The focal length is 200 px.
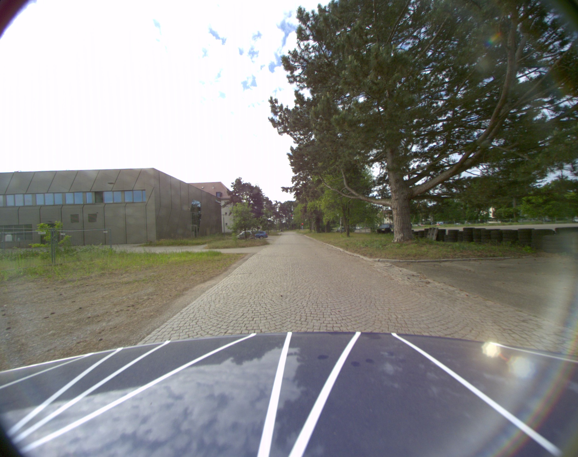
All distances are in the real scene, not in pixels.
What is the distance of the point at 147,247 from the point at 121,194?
52.0 ft

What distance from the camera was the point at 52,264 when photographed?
1034 cm

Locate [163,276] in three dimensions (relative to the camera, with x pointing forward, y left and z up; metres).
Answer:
(7.88, 4.93, -1.77)

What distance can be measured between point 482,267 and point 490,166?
3.58 m

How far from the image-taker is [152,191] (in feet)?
87.4

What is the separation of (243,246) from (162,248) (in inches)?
345

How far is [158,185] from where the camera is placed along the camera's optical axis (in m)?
27.5

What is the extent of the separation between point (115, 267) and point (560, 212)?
108839 millimetres

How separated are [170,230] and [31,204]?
779 inches

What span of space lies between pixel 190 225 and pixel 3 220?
21887 millimetres

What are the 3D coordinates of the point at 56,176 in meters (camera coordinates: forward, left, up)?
(26.49, 30.51, 7.09)

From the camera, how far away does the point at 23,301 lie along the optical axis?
5.28m

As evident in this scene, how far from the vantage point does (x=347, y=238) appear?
19.6 m

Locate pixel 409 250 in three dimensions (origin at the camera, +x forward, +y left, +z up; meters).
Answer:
(9.87, -5.78, -0.95)

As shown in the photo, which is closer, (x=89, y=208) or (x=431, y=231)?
(x=431, y=231)

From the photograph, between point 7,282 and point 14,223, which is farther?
point 14,223

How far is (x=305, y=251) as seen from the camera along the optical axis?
14594mm

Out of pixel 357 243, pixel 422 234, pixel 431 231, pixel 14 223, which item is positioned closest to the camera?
pixel 357 243

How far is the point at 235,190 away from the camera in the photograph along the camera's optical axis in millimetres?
60077

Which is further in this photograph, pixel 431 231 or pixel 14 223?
pixel 14 223

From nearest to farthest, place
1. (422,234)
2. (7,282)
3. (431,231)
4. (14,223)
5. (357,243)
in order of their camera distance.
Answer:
(7,282), (357,243), (431,231), (422,234), (14,223)

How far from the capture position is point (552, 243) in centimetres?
872

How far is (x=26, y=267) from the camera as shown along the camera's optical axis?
10.7m
